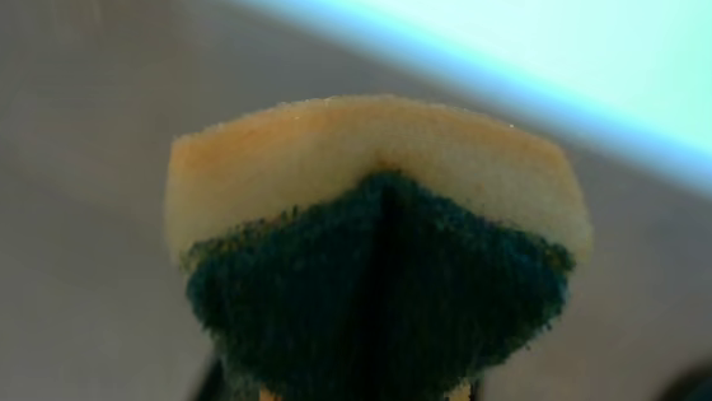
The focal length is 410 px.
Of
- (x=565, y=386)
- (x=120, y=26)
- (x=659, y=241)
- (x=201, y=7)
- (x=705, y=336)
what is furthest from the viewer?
(x=201, y=7)

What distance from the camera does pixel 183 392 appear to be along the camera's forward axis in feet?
1.05

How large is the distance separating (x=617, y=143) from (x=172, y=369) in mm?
526

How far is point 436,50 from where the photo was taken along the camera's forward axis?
48.5 cm

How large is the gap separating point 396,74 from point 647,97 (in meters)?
0.29

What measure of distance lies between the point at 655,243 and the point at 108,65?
674 millimetres

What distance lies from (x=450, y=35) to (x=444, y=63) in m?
0.04

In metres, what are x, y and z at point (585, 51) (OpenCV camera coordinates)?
(0.236, -0.153, 0.415)

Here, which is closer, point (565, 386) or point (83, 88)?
point (565, 386)

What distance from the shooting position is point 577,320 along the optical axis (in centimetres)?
39.9

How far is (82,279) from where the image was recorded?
35.4 cm

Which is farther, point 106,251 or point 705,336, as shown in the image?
point 705,336

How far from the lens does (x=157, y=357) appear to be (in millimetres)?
330

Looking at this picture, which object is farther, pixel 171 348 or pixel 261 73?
pixel 261 73

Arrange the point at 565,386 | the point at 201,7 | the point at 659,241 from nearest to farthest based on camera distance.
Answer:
the point at 565,386
the point at 659,241
the point at 201,7

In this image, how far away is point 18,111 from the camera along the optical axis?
439mm

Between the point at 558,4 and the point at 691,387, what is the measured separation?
384 mm

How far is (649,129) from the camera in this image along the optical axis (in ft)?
1.49

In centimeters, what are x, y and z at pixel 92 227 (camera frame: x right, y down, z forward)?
(-24.1, 2.4, 38.1)

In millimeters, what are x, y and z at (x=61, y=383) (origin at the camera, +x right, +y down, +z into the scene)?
(-219, 136, 311)

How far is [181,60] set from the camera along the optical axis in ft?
1.69

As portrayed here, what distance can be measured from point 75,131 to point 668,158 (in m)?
0.67

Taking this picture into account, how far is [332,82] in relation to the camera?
0.53 m
